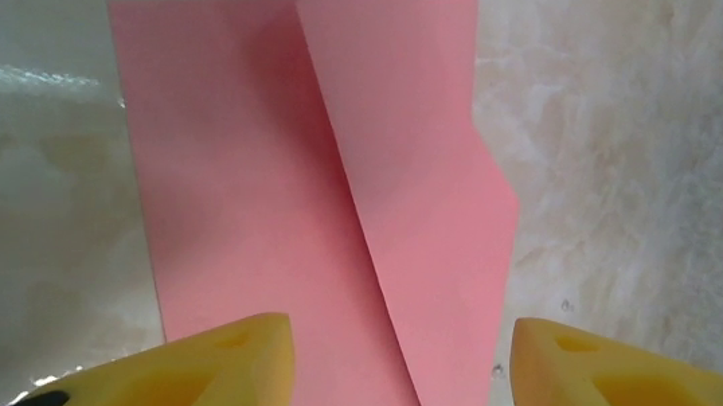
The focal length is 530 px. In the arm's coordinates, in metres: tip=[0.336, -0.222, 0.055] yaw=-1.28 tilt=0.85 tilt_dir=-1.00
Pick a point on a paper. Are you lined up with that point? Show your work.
Paper: at (324, 187)
Going straight down, the gripper lands at: (267, 267)
Offset right in the image ≈ 0.016 m
Offset up in the image ≈ 0.016 m
Image right, in the arm's axes = (cos(yaw), sin(yaw)) = (cos(-1.28), sin(-1.28)) = (0.287, -0.958)
Image up, in the arm's axes = (-sin(yaw), cos(yaw)) = (0.958, 0.287)
Move = offset right × image right + offset up × image up = 0.016 × (0.287, -0.958) + 0.016 × (0.958, 0.287) = (0.020, -0.011) m
Goal = tip + move = (0.336, -0.222) + (0.020, -0.011) = (0.356, -0.233) m
Distance to move = √(0.020² + (-0.011)²) = 0.023 m
Lined up (within 0.02 m)? 0.023 ≥ 0.02, so no
